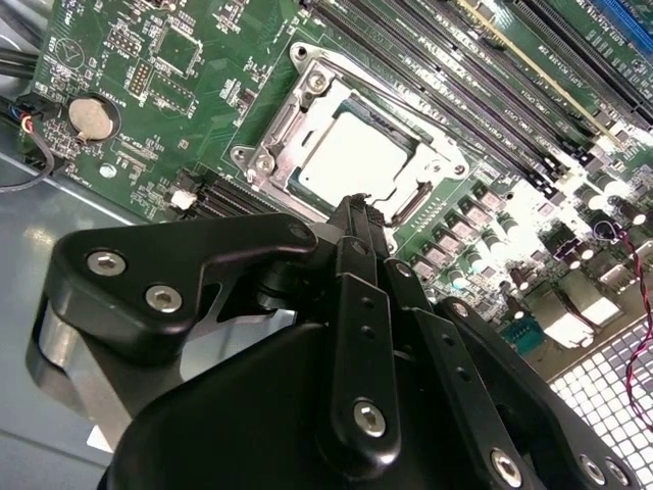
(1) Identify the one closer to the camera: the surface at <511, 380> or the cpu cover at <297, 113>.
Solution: the surface at <511, 380>
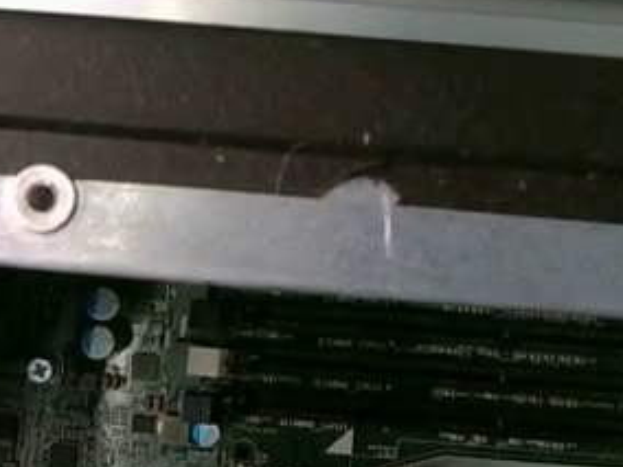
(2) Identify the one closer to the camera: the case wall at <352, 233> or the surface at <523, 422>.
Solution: the case wall at <352, 233>
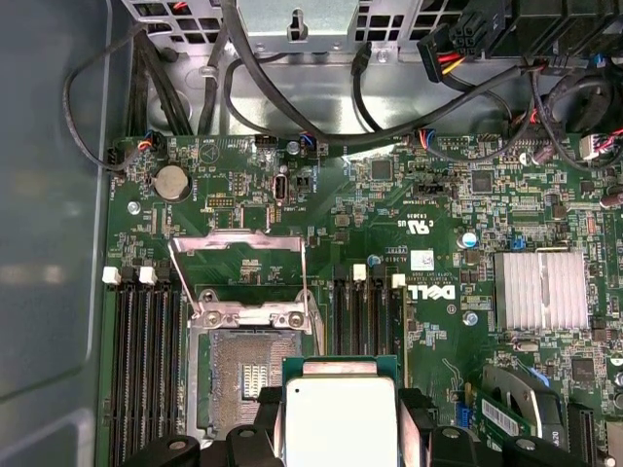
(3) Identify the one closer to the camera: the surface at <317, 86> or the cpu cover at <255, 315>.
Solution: the cpu cover at <255, 315>
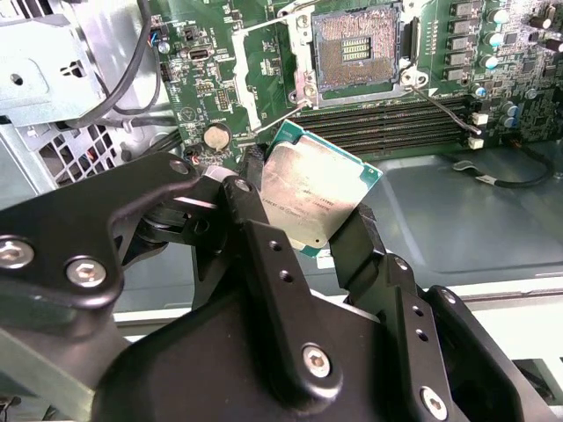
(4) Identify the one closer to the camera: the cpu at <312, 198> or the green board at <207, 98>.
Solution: the cpu
